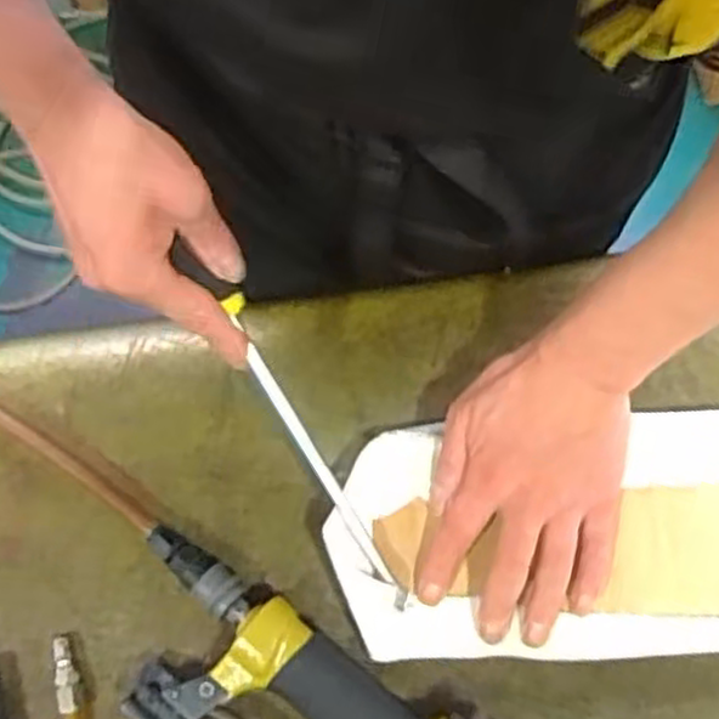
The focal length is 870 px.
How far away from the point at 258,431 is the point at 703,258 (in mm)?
285

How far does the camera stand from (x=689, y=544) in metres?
0.487

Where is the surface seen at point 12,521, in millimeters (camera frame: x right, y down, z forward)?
(-213, 100, 541)

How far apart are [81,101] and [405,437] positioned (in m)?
0.252

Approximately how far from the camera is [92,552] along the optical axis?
0.535 m

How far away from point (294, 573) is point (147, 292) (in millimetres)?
198

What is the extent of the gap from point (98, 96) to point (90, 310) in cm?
99.6

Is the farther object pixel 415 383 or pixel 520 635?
pixel 415 383

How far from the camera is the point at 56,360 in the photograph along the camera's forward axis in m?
0.577

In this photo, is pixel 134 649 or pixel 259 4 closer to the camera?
pixel 259 4

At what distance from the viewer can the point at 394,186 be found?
0.464m

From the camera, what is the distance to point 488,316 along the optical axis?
1.846 ft

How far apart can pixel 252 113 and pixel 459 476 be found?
224 mm

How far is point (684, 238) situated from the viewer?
397 mm

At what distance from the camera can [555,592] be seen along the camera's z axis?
1.551 ft

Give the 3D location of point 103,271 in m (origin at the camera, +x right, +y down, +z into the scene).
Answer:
(-0.123, -0.042, 0.428)

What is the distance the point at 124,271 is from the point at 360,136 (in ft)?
0.430

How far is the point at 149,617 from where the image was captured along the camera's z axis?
52.3 cm

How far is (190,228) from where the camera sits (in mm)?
438

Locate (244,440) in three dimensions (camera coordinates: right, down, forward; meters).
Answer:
(-0.072, 0.051, 0.550)

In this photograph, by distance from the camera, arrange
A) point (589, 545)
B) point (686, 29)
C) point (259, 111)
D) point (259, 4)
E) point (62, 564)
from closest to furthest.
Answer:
1. point (686, 29)
2. point (259, 4)
3. point (259, 111)
4. point (589, 545)
5. point (62, 564)

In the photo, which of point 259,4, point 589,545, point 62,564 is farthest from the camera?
point 62,564

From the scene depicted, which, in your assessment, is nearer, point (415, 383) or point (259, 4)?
point (259, 4)
